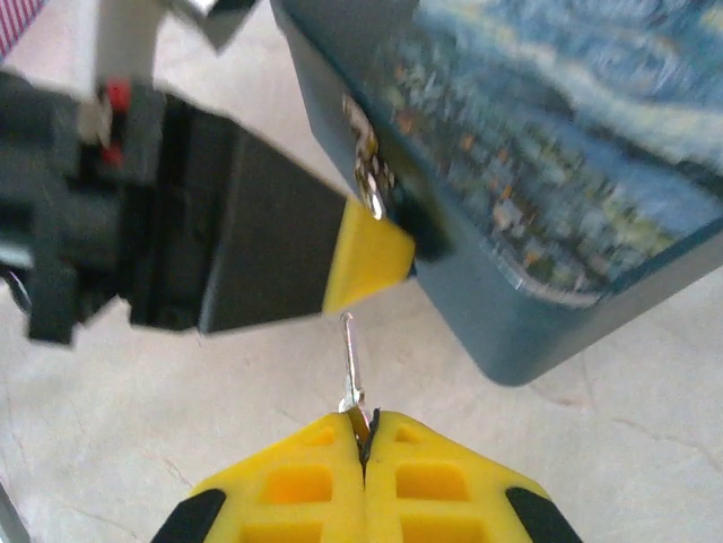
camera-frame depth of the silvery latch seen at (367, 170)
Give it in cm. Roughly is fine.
15 centimeters.

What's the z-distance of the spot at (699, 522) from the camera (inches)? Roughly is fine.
6 inches.

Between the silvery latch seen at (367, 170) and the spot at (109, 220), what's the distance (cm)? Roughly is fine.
8 centimeters.

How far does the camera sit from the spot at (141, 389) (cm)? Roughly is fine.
27 centimeters.

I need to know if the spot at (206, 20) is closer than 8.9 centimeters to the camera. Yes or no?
No.

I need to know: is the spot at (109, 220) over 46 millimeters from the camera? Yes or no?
Yes.

